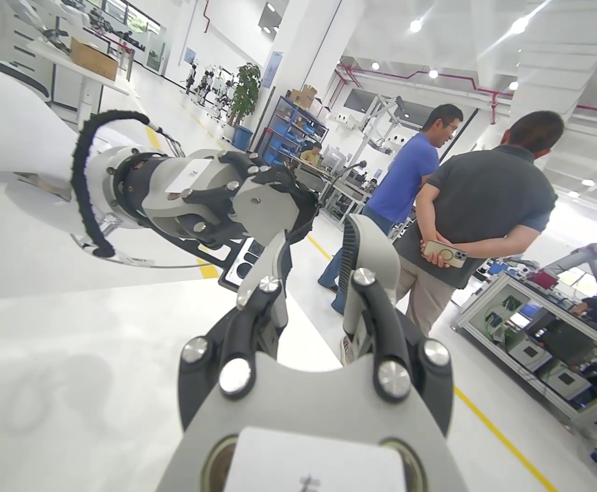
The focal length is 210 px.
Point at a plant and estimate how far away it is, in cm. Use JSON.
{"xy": [249, 74], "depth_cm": 476.4}
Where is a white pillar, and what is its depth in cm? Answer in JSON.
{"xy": [314, 35], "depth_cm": 449.9}
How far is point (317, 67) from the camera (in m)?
4.843
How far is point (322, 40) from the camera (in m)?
4.644
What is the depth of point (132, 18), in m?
5.039
